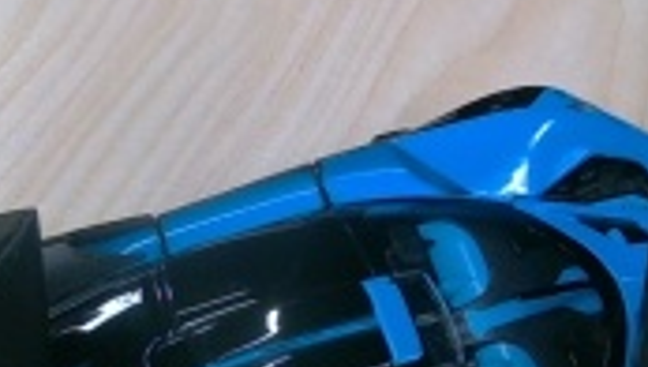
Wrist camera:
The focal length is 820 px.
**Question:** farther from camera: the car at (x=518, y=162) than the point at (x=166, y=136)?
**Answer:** no

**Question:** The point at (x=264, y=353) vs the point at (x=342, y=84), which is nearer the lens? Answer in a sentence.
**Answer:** The point at (x=264, y=353) is nearer the lens.

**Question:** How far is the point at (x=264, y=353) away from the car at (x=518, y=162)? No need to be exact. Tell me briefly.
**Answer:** Straight line: 5 cm.

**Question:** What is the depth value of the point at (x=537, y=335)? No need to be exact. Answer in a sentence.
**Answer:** I'd estimate 11 cm.

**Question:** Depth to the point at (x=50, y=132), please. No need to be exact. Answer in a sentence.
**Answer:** It's about 16 cm away.

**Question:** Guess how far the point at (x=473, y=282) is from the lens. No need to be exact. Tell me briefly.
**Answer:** Around 11 cm.

